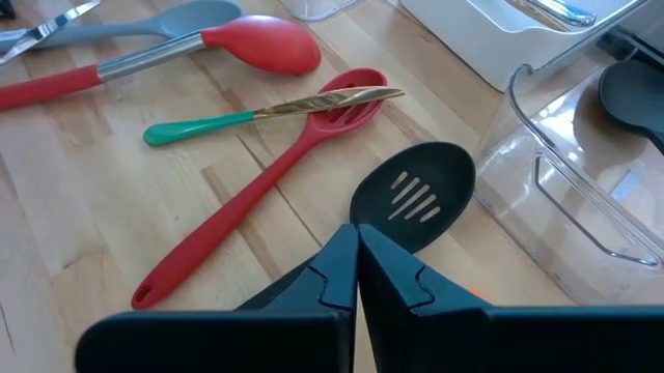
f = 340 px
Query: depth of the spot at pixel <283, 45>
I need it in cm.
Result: 31.0 cm.
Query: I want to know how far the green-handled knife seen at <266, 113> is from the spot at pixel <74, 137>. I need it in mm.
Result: They're about 174 mm apart.
